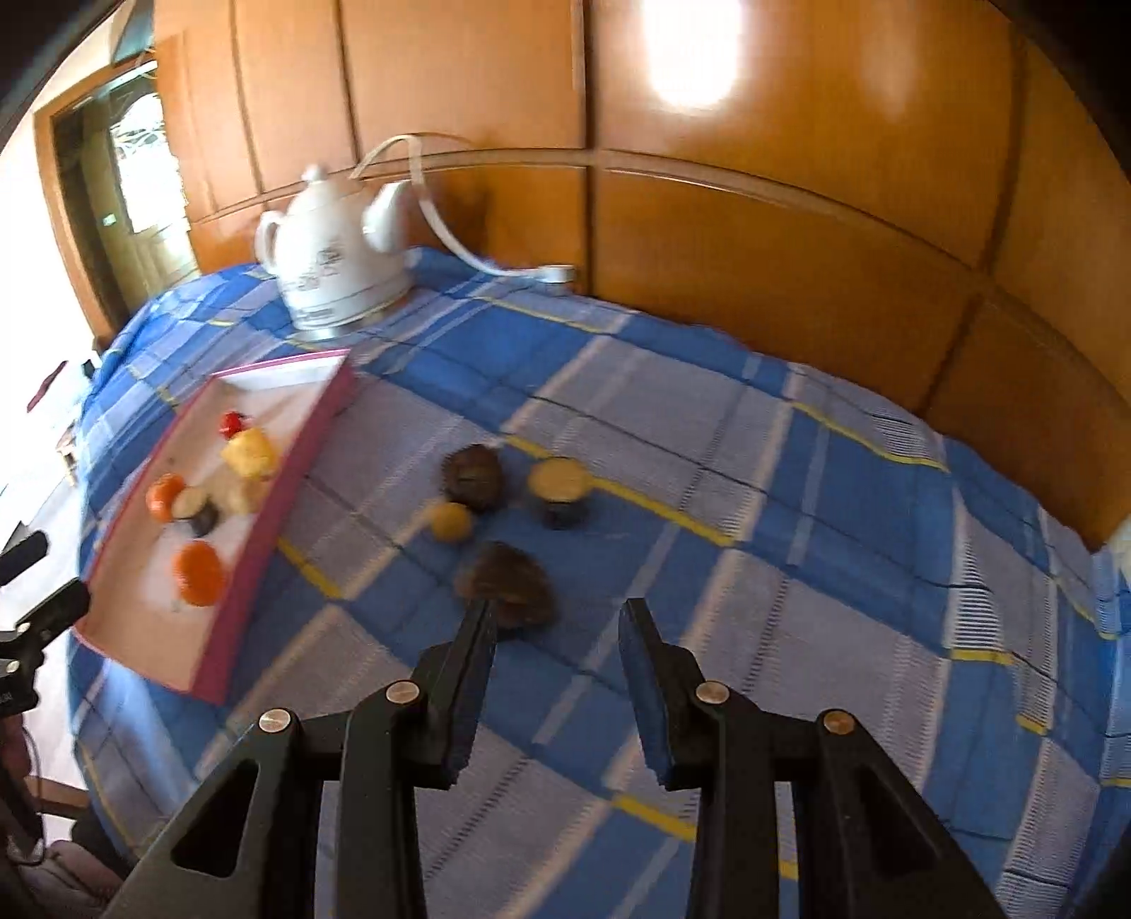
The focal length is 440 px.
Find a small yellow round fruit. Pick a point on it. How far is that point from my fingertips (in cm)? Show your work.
Where the fingertips would meet: at (560, 613), depth ~ 12.9 cm
Small yellow round fruit: at (453, 522), depth ~ 23.5 cm
Ahead = object depth - fingertip depth = 23.5 - 12.9 = 10.6 cm
Right of the fingertips ~ -5.8 cm
Down from the fingertips ~ -2.1 cm
Straight-line distance = sqrt(ahead**2 + right**2 + down**2) = sqrt(10.6**2 + (-5.8)**2 + (-2.1)**2) = 12.3 cm
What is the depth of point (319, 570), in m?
0.23
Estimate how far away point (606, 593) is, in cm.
22.5
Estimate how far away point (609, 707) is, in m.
0.19
